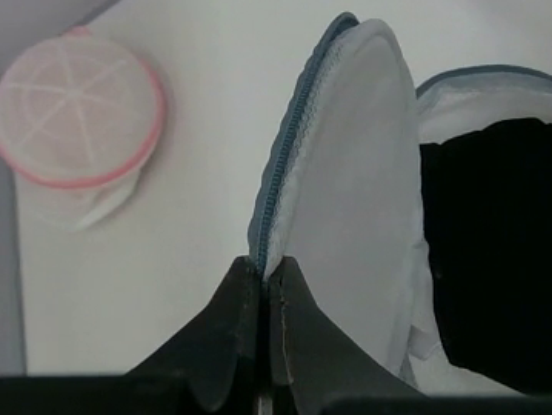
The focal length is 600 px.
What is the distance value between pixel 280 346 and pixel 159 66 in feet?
1.825

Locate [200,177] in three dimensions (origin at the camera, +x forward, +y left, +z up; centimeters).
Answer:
(55.1, 6.9, 2.8)

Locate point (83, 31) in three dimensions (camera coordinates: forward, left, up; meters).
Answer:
(0.640, 0.208, 0.191)

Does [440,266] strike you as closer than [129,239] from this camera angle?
Yes

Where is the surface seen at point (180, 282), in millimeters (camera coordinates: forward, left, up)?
(542, 86, -67)

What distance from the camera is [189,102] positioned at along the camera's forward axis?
0.575 m

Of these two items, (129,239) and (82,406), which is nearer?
(82,406)

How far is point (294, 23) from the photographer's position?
1.718 feet

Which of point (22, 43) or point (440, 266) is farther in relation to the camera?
point (22, 43)

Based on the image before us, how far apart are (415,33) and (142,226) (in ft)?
1.004

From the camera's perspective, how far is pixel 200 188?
1.799 feet

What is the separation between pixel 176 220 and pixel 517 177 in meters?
0.316

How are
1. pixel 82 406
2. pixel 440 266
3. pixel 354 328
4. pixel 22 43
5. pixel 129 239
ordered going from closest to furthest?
pixel 82 406 → pixel 354 328 → pixel 440 266 → pixel 129 239 → pixel 22 43

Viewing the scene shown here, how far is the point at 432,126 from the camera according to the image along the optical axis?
0.339 m

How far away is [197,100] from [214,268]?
16.3 cm

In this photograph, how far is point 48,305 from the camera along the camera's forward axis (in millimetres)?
637

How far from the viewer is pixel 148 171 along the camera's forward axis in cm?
58.8

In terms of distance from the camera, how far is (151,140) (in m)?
0.552

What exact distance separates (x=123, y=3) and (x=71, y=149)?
22.2cm

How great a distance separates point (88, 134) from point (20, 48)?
298mm

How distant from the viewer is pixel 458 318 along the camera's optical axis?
355 mm

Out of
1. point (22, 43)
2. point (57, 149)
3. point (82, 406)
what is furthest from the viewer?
point (22, 43)

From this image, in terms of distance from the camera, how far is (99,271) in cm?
60.2
